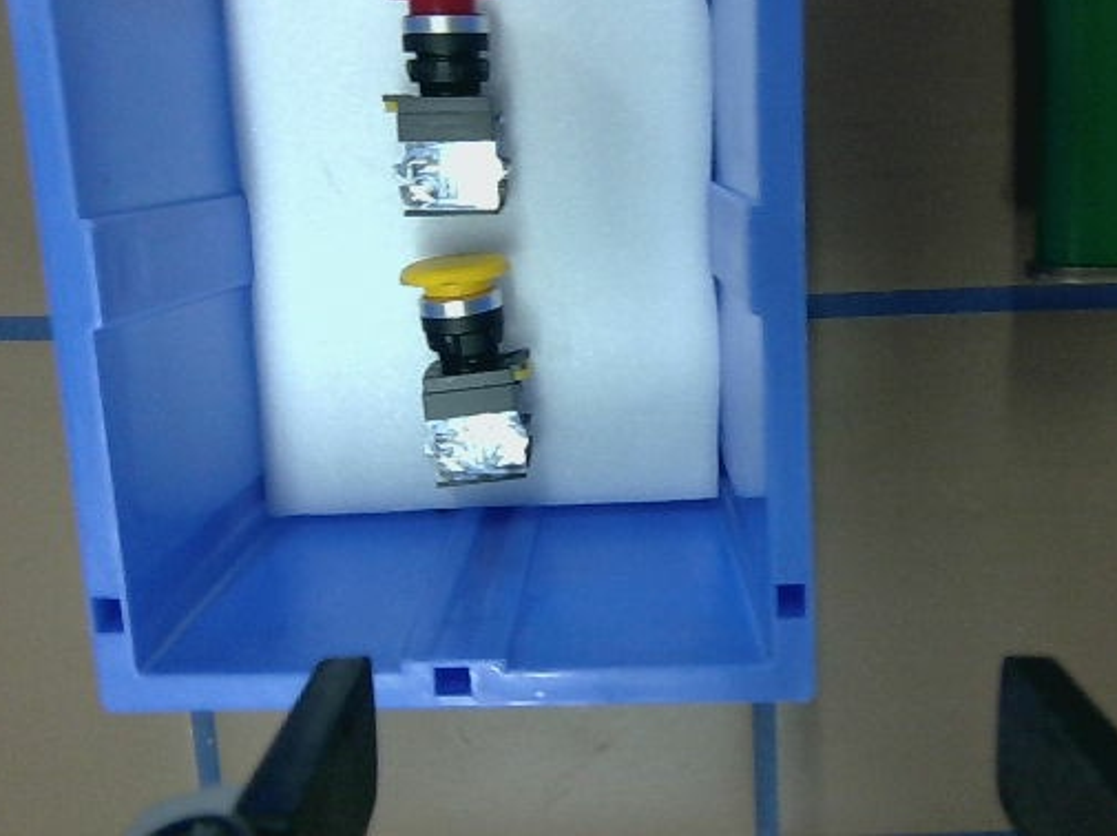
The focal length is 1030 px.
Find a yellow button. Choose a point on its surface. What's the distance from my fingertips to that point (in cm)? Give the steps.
Where the fingertips would meet: at (695, 677), depth ≈ 16.0 cm
Yellow button: at (450, 277), depth ≈ 34.7 cm
Ahead = object depth − fingertip depth = 34.7 − 16.0 = 18.7 cm
Right of the fingertips ≈ -6.9 cm
Down from the fingertips ≈ -6.8 cm
Straight-line distance = √(ahead² + right² + down²) = √(18.7² + (-6.9)² + (-6.8)²) = 21.1 cm
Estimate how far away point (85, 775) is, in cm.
44.4
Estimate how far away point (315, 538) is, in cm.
37.4
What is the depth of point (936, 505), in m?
0.424
